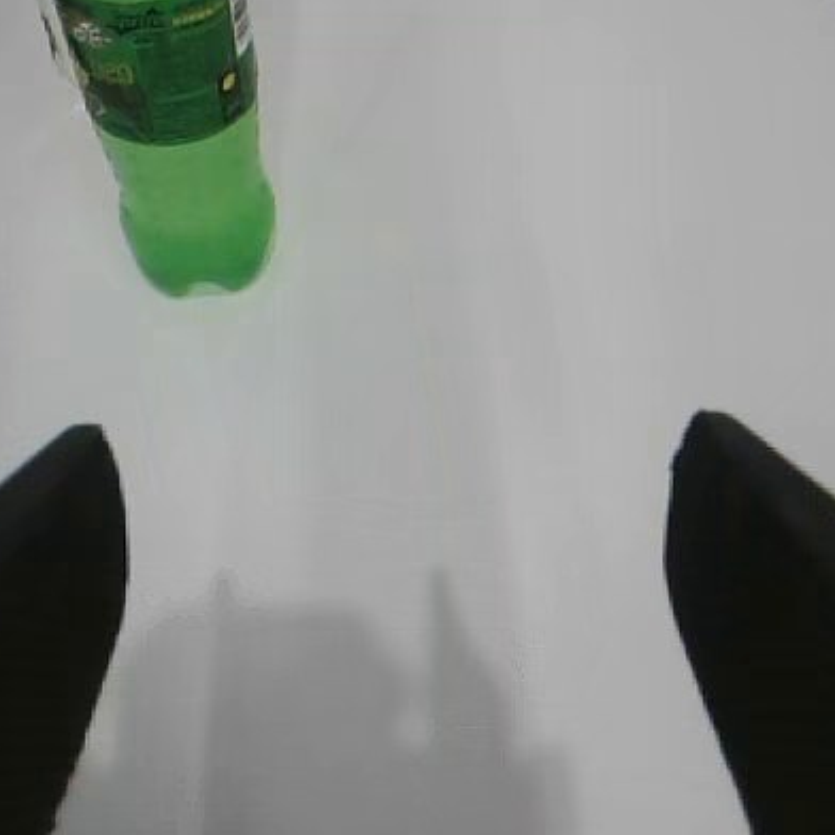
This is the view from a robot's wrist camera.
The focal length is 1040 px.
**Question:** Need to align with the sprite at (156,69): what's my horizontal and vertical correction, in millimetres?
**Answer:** left by 67 millimetres and up by 5 millimetres

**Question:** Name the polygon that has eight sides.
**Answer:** An octagon

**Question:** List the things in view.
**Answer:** A green bottle, two black gripper fingers, and a pale surface with a shadow on it.

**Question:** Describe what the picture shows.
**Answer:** A green plastic bottle with a dark green label is on a plain pale surface, with two black gripper fingers at the sides and a shadow near the bottom.

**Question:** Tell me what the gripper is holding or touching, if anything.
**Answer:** Nothing

